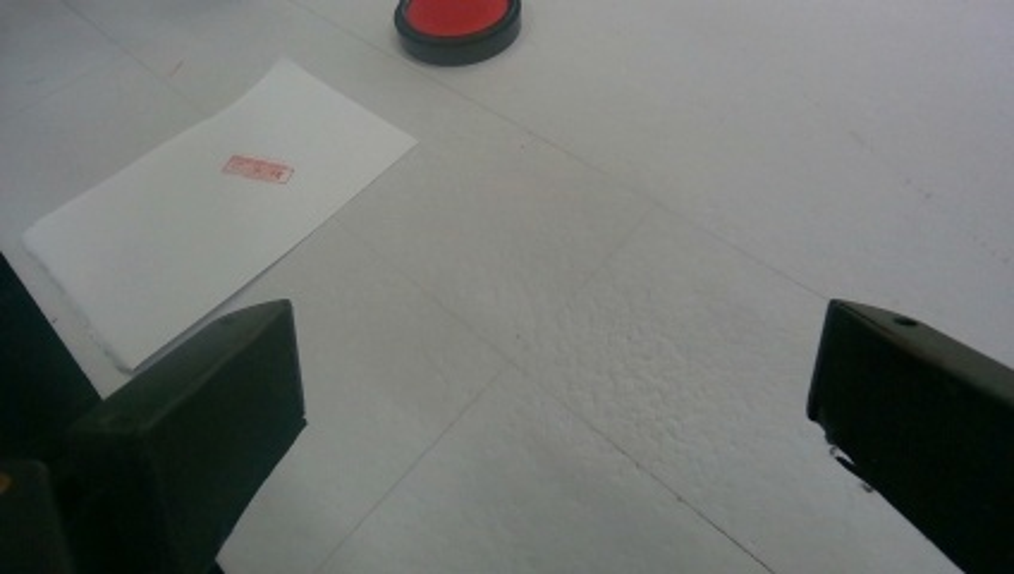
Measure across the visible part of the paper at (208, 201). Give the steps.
Physical span ≈ 14.8 cm
Opposite edges: (75, 304), (343, 99)
Apparent span = sqrt((343 - 75)^2 + (304 - 99)^2) = 337 px
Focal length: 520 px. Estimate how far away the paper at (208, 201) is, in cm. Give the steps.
Depth = focal length * physical span / apparent span = 520 * 14.8 / 337 = 22.8 cm
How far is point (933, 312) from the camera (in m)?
0.181
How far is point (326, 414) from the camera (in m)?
0.179
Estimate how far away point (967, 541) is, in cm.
6.2
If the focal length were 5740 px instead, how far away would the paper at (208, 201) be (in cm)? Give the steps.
Depth = focal length * physical span / apparent span = 5740 * 14.8 / 337 = 252.1 cm
